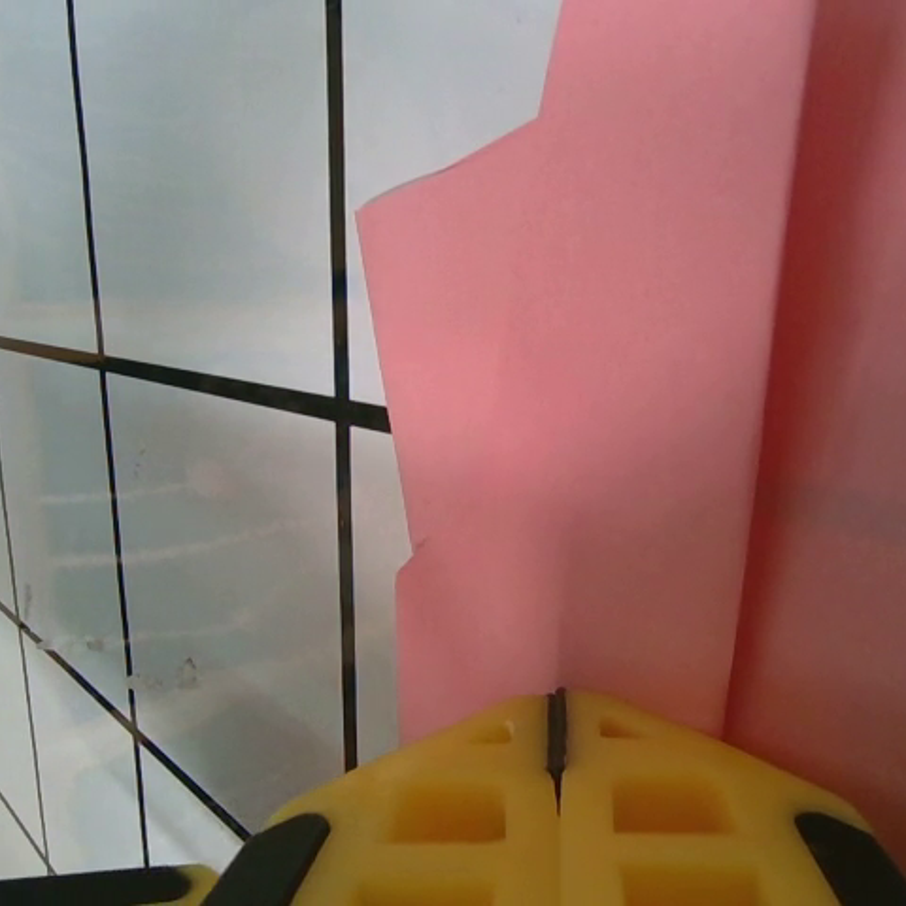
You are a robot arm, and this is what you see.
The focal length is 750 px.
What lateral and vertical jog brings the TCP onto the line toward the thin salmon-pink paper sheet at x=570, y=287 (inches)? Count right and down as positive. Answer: [+0.0, -2.0]
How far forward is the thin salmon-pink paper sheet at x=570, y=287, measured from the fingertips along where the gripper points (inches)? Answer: 0.7
